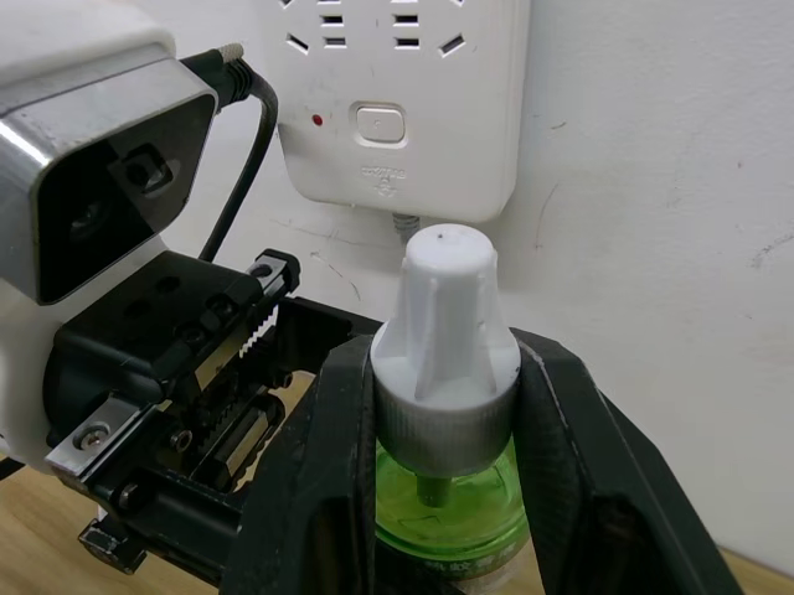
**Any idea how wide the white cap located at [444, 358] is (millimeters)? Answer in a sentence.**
The estimated width of the white cap located at [444, 358] is 25 mm.

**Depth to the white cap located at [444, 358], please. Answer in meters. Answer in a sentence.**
Looking through the camera, the white cap located at [444, 358] is about 0.076 m away.

